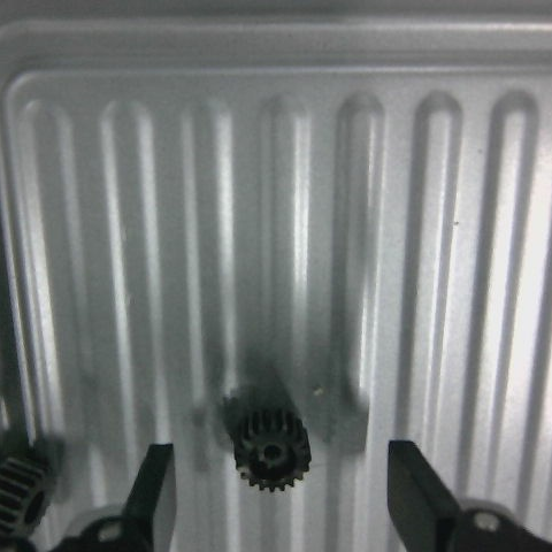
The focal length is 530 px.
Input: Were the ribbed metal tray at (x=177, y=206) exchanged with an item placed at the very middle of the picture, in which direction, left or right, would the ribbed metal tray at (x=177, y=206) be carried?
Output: Right.
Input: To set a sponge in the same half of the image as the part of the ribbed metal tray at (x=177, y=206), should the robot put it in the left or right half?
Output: Left.
